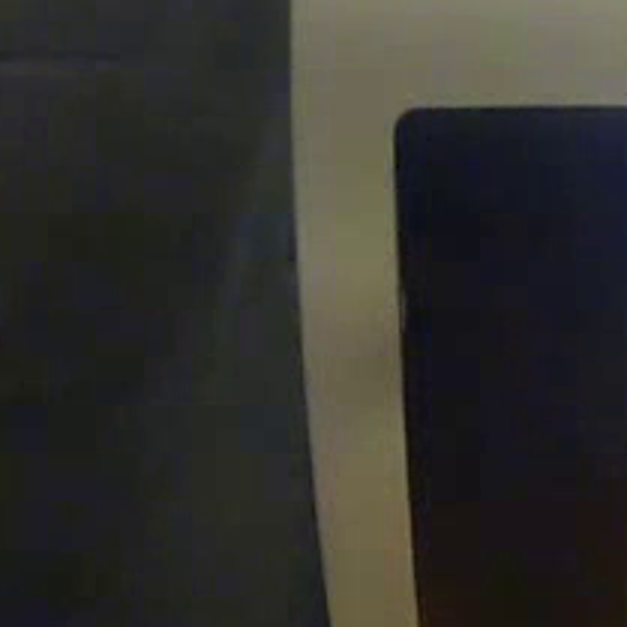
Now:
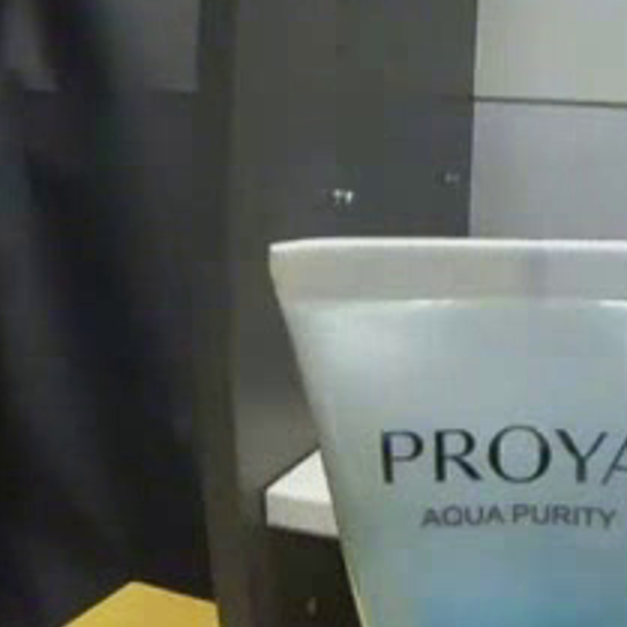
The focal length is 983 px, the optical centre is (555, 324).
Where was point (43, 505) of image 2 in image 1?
hidden
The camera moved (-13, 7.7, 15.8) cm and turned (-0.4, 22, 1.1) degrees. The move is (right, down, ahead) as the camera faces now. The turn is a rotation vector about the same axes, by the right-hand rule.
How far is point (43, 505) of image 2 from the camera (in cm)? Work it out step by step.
In image 1: hidden, so can't triangulate
Depth by eye ≈ 84.8 cm
